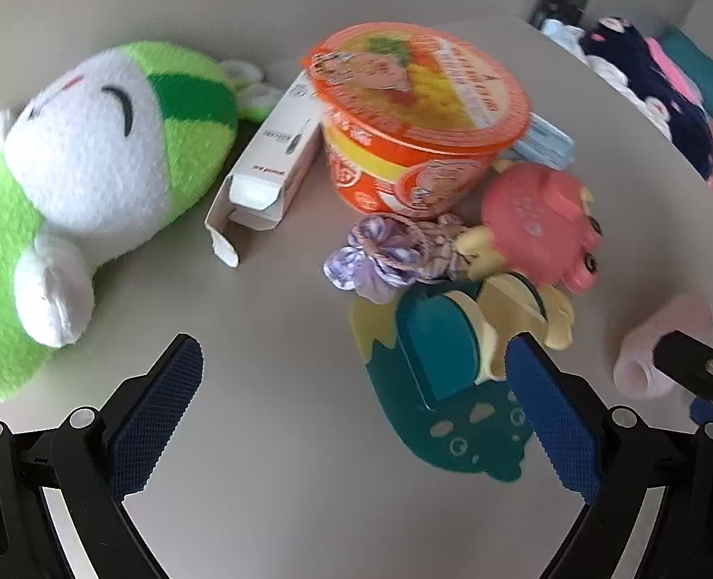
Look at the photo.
How far away does pixel (91, 253) sit from the point where this was shot?
(A) 5.9 centimeters (B) 11.4 centimeters
Answer: (B)
Which is further into the scene, pixel (246, 467) or pixel (284, 175)?
(A) pixel (284, 175) (B) pixel (246, 467)
Answer: (A)
Estimate how far from the lens pixel (523, 466) is.
(A) 14.0 centimeters (B) 7.2 centimeters
Answer: (A)
